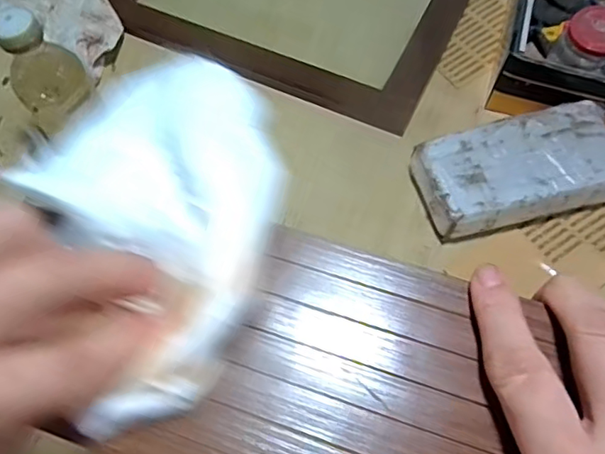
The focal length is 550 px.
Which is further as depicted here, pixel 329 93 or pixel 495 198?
pixel 329 93

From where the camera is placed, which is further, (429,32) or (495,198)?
(429,32)

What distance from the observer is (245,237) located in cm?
20.2

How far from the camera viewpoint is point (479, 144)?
600 mm

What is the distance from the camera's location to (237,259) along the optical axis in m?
0.198

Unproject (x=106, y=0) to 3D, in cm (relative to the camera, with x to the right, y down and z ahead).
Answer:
(-27.4, -31.5, 75.8)

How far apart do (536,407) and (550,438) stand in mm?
10

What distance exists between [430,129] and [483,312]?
521 millimetres

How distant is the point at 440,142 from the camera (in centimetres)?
60.6

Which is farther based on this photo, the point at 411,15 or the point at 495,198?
the point at 411,15

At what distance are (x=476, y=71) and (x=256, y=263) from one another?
24.55 inches

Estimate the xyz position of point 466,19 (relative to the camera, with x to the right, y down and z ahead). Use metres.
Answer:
(0.225, -0.286, 0.771)

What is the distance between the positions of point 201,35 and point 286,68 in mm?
130

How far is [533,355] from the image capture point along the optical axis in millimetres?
184

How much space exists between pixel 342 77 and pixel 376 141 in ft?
0.350

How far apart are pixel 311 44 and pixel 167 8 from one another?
21.5cm

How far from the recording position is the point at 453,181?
58.3cm

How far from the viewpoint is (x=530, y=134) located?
60.1 centimetres

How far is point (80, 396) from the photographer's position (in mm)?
173

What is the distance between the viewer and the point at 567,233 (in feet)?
2.027

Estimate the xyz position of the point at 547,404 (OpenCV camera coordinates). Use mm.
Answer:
(76, 56, 172)
